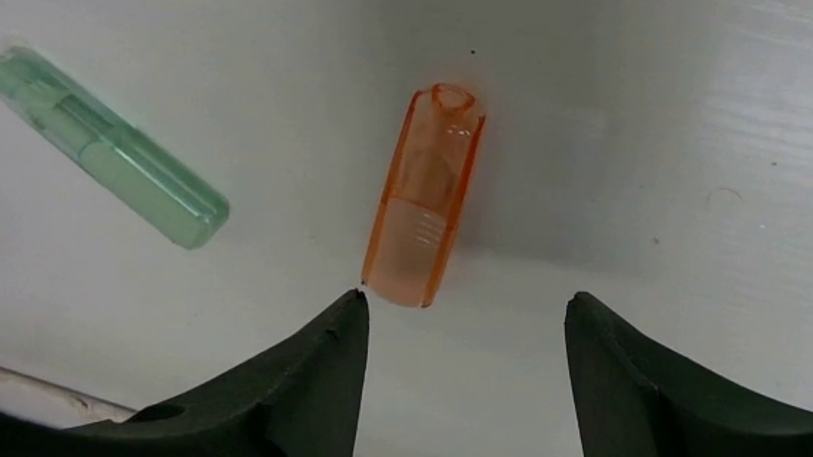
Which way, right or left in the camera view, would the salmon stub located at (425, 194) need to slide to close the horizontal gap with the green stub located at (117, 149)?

left

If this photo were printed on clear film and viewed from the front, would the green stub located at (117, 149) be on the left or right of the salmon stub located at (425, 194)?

left

